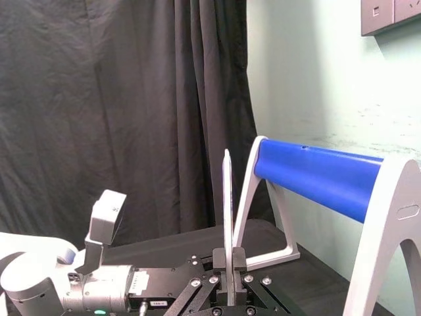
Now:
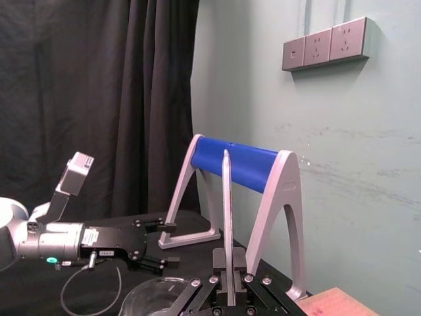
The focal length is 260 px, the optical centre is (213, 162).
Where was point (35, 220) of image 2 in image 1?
[74, 271]
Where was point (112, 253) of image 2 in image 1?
[164, 303]
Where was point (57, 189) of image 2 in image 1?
[87, 239]
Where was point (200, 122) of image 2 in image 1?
[263, 114]
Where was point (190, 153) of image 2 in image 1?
[252, 160]
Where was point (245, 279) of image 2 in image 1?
on the gripper
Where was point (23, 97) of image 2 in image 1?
[91, 117]
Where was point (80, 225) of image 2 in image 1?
[128, 267]
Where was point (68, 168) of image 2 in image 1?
[92, 215]
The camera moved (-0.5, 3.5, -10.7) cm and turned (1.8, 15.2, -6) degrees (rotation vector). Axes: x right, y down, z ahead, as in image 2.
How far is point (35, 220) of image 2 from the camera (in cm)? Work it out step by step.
Same point in image 1: (74, 271)
Lens distortion: small
Corrected for the turn = (74, 271) rotated by (-1.8, -15.2, 6) degrees = (-51, 283)
Parallax in x = -51 − 35 = -86 px
Pixels from centre = -51 − 213 = -264 px
Depth = (focal length × move right − pixels from centre × move ahead) / parallax = (260 × (-0.5) − (-264) × (-10.7)) / (-86) = (-130 − 2824.8) / (-86) = -2954.8 / (-86) = 34.4 cm
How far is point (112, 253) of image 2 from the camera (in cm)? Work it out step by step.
Same point in image 1: (164, 303)
Lens distortion: small
Corrected for the turn = (164, 303) rotated by (-1.8, -15.2, 6) degrees = (68, 318)
Parallax in y = 318 − 253 = 65 px
Pixels from centre = 318 − 162 = 156 px
Depth = (focal length × move down − pixels from centre × move ahead) / parallax = (260 × 3.5 − 156 × (-10.7)) / 65 = (910 − (-1669.2)) / 65 = 2579.2 / 65 = 39.7 cm
